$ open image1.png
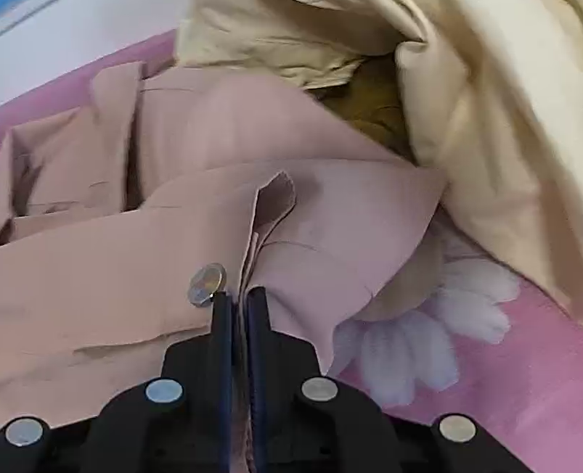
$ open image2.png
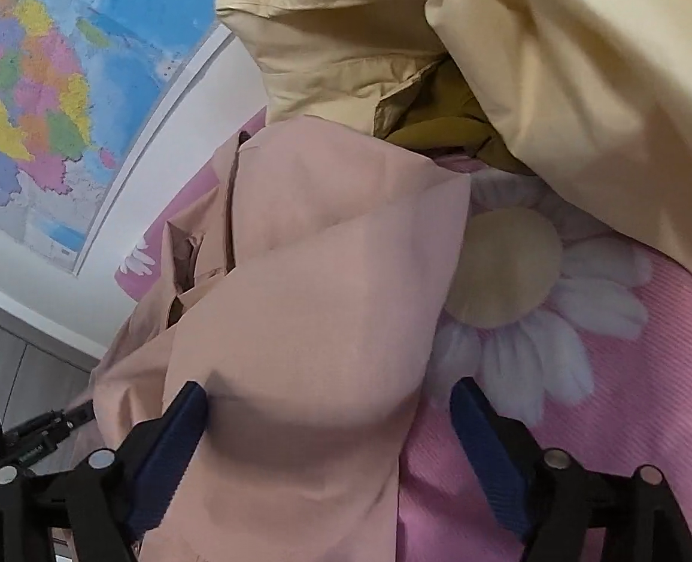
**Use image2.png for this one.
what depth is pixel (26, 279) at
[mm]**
About 792 mm.

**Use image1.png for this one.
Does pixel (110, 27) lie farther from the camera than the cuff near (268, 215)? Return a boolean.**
True

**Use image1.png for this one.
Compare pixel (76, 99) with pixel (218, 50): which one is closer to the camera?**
It's pixel (218, 50).

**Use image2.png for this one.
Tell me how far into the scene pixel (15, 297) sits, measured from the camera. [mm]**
Somewhere near 976 mm.

